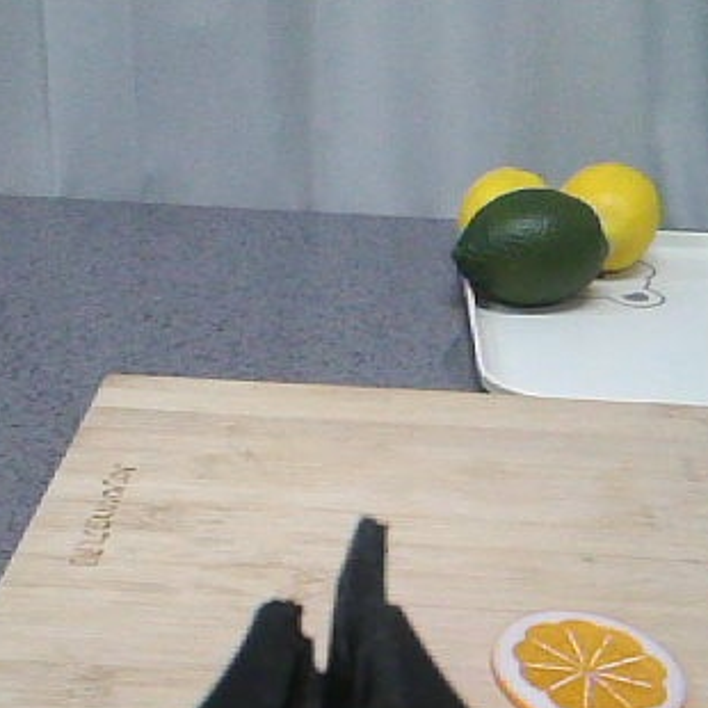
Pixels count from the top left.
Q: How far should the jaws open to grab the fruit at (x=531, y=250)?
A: 7.7 centimetres
